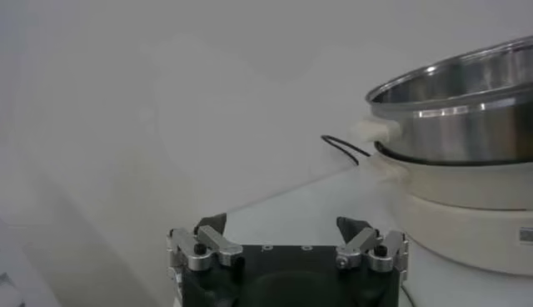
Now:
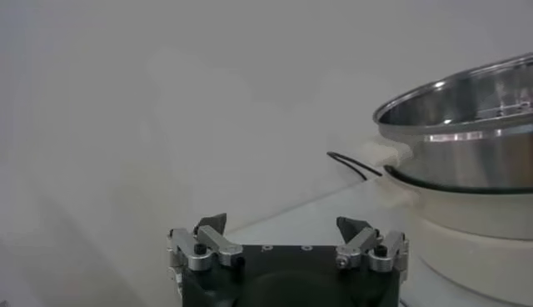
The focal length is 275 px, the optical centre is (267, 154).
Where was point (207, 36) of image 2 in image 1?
[203, 17]
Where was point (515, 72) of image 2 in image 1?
[502, 58]
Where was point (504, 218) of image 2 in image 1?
[485, 189]
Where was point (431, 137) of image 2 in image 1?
[420, 113]
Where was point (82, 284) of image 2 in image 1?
[77, 264]
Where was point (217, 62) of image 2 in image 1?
[213, 45]
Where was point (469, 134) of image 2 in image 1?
[455, 109]
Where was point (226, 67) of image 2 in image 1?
[222, 49]
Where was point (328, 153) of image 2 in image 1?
[322, 137]
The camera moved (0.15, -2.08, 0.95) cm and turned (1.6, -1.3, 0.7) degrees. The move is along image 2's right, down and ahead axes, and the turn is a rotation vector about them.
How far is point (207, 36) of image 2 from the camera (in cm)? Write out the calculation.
Same point in image 1: (203, 17)
Lens distortion: small
With the camera's turn undone = (203, 17) rotated by (-1.6, 1.3, -0.7) degrees = (209, 28)
Disparity in y = 28 - 36 = -8 px, too small to triangulate
Estimated depth ≈ 57.8 cm
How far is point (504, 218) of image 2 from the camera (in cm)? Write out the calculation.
Same point in image 1: (485, 189)
Lens distortion: small
With the camera's turn undone = (485, 189) rotated by (-1.6, 1.3, -0.7) degrees = (497, 195)
Disparity in y = 195 - 218 = -23 px
Pixels from centre = 195 - 154 = 41 px
Depth = (focal length · move down - pixels from centre · move ahead) / disparity = (275 · (-2.08) - 41 · 0.95) / (-23) = (-572 - 38.95) / (-23) = -610.95 / (-23) = 26.6 cm
